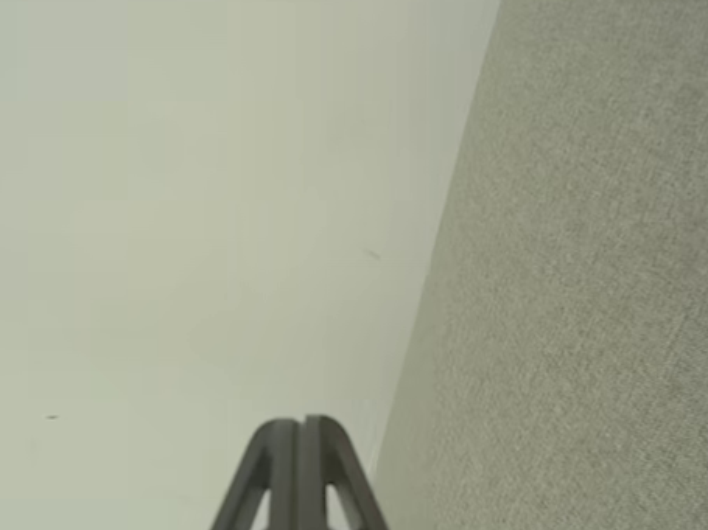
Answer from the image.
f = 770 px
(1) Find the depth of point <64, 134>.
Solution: 574 millimetres.
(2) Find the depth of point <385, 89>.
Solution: 592 millimetres.
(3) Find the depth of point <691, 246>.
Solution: 222 millimetres.
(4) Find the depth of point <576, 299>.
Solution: 280 millimetres.
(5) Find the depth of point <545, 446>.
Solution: 278 millimetres.
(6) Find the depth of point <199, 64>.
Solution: 573 millimetres.
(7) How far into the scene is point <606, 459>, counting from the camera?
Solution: 238 millimetres.
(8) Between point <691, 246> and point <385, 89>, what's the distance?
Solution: 396 millimetres.
